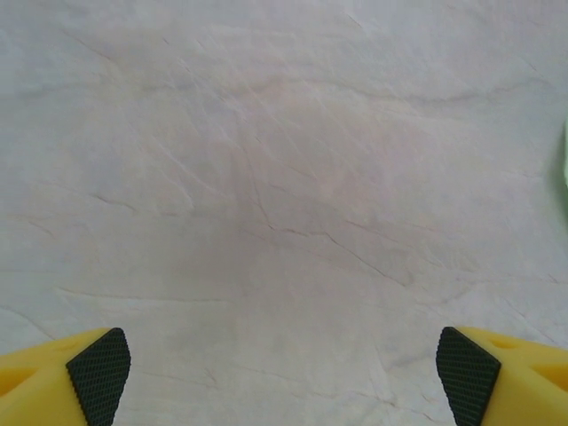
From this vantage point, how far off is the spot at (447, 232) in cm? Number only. 23.5
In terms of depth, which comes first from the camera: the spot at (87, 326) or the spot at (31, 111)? spot at (87, 326)
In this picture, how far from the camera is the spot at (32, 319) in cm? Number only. 17.4
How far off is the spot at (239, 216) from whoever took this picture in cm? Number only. 21.2
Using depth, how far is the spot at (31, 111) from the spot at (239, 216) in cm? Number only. 14.2
